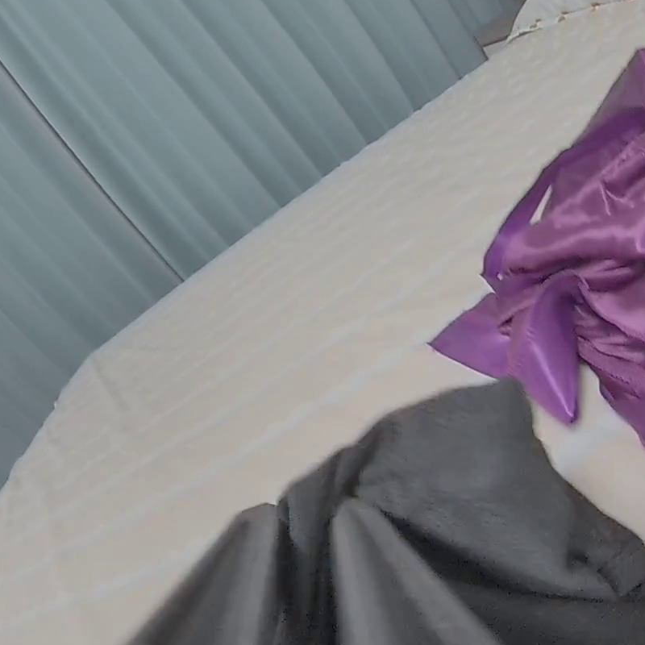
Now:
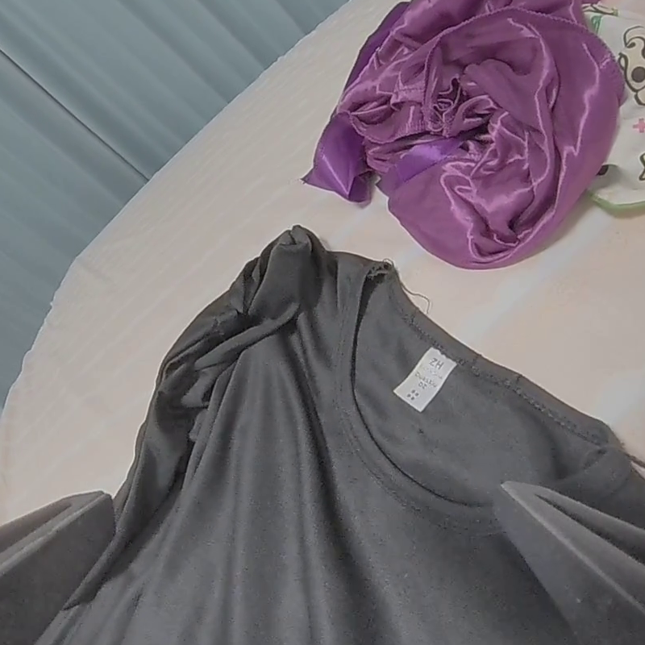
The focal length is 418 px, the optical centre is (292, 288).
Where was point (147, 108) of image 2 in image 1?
[192, 202]
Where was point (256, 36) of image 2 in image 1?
[316, 139]
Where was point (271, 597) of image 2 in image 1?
out of view
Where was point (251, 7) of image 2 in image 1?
[314, 108]
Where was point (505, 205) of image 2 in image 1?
out of view
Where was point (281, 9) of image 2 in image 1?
[345, 113]
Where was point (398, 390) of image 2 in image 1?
out of view
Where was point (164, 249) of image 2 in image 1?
[203, 393]
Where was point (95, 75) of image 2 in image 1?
[141, 160]
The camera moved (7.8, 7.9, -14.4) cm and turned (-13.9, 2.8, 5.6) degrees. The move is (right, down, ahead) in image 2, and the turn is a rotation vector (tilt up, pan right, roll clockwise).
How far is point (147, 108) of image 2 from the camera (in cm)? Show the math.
Same point in image 1: (192, 202)
Lens distortion: too large to triangulate
Estimated depth ≈ 139.3 cm
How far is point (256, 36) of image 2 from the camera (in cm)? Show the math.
Same point in image 1: (316, 139)
Lens distortion: too large to triangulate
Estimated depth ≈ 132.3 cm
